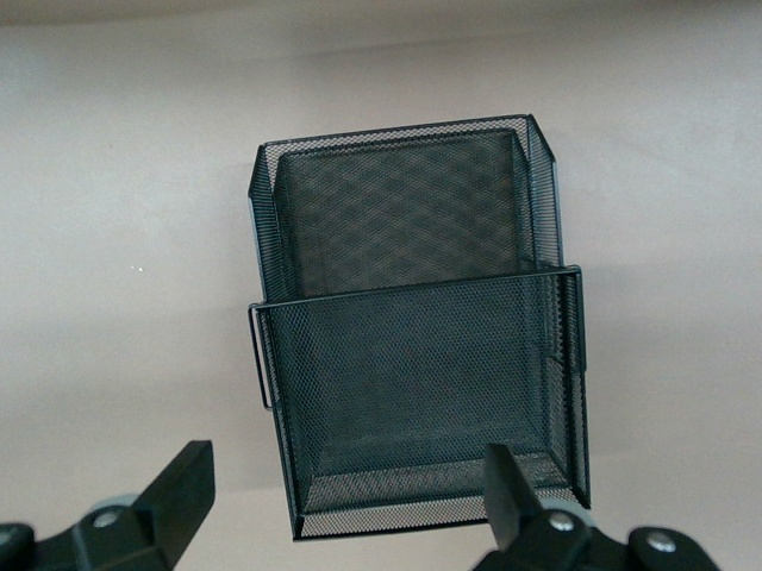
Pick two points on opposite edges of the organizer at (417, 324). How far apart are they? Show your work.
True size ≈ 37.5 cm
Edge pixels: (396, 129), (440, 526)
Size in pixels = √((440 - 396)² + (526 - 129)²) = 399 px
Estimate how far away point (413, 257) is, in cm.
49.4
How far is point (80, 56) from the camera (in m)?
0.47
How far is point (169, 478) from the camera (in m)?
0.12
